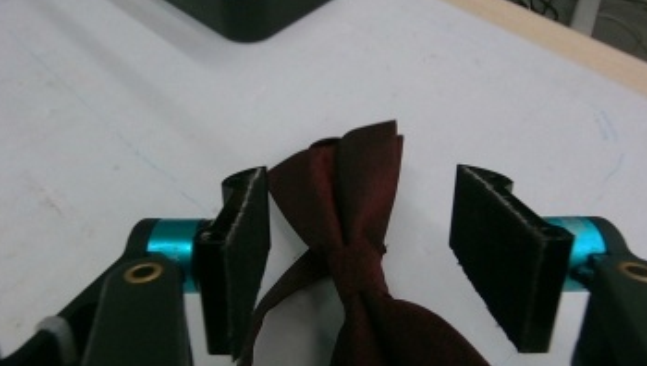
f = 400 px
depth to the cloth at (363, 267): 11 cm
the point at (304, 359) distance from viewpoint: 13 cm
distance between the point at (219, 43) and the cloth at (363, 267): 16 cm
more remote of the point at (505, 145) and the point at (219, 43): the point at (219, 43)
